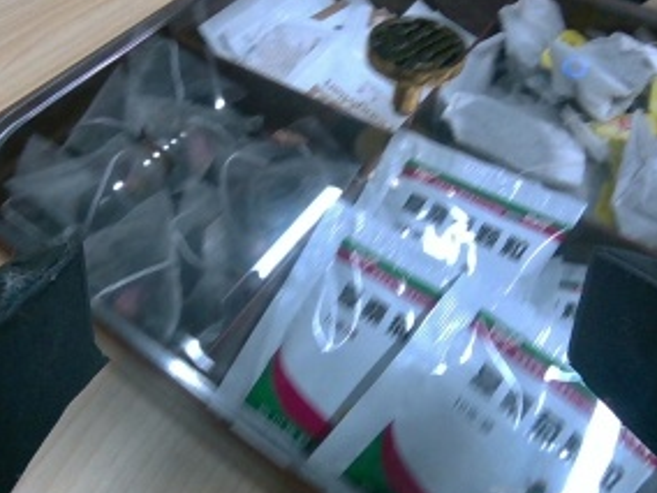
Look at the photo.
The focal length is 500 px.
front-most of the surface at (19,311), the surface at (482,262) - The surface at (19,311).
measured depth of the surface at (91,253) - 161mm.
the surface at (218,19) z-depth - 257mm.
